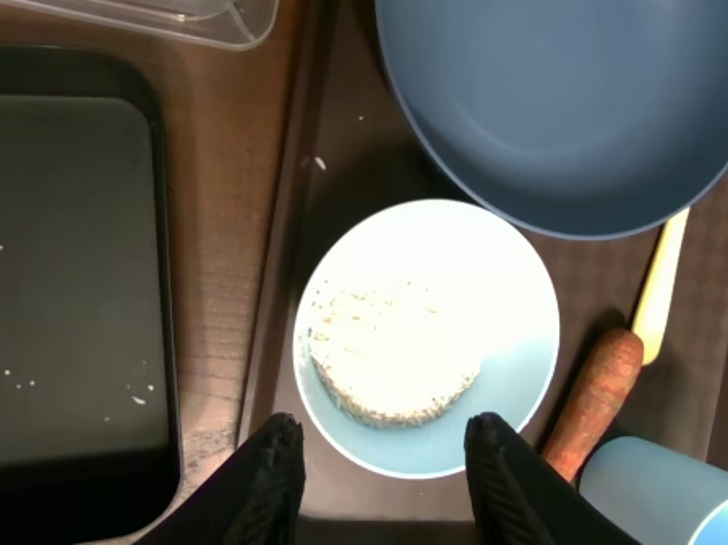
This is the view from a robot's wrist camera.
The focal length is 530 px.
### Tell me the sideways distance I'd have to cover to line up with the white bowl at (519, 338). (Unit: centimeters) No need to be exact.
7cm right

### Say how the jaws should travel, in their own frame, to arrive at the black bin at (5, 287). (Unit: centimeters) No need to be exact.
16cm left, 4cm down, 12cm forward

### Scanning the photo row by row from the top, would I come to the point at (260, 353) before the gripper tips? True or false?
true

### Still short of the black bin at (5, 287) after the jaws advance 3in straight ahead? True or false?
true

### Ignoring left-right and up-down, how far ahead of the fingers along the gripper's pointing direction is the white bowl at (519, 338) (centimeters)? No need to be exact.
about 14cm

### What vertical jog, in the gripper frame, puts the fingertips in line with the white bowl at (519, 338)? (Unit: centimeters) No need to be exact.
8cm down

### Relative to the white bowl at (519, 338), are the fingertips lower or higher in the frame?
lower

